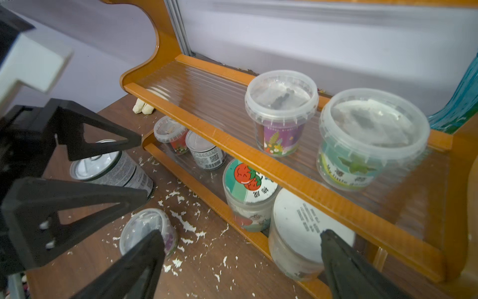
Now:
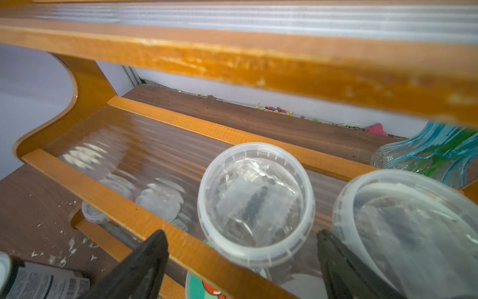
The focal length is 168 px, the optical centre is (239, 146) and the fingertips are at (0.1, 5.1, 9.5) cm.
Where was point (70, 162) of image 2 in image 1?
[153, 93]
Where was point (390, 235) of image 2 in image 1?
[355, 121]
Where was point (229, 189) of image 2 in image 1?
[265, 92]
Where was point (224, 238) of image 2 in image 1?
[259, 106]
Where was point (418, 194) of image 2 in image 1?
[381, 104]
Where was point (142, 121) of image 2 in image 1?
[199, 74]
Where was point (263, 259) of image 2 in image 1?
[280, 118]
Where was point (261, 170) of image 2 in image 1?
[286, 86]
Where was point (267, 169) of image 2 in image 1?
[290, 86]
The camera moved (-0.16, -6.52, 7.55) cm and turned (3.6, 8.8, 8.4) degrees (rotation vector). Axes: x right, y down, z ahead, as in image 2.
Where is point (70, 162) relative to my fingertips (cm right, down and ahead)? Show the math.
Match in image 1: (153, 93)
Lens distortion: small, but non-square pixels can throw off triangulation
Depth: about 21.3 cm
Right of the camera = (x - centre x) * depth / focal length = (70 - 239) * 21.3 / 168 = -21.4 cm
Down from the camera = (y - centre y) * depth / focal length = (162 - 146) * 21.3 / 168 = 2.0 cm
From the fingertips = (right, down, depth) - fingertips = (-21.4, 2.0, 21.3) - (0.1, 5.1, 9.5) = (-21.5, -3.1, 11.8) cm
Between the fingers? no
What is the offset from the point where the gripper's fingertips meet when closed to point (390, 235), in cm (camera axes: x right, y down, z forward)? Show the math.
Match in image 1: (355, 121)
Lens distortion: small
With the camera's turn undone = (355, 121) rotated by (-3.6, -8.8, -8.4) degrees = (316, 120)
Parallax in y = 120 - 235 = -115 px
Pixels from centre = 120 - 146 = -26 px
Depth = (focal length * move down - pixels from centre * move ahead) / parallax = (168 * (-6.52) - (-26) * 7.55) / (-115) = (-1095.36 - (-196.3)) / (-115) = -899.06 / (-115) = 7.8 cm
Right of the camera: about 7.0 cm
Down from the camera: about 3.9 cm
From the fingertips = (right, down, depth) - fingertips = (7.0, 3.9, 7.8) - (0.1, 5.1, 9.5) = (6.9, -1.2, -1.7) cm
Between the fingers? no
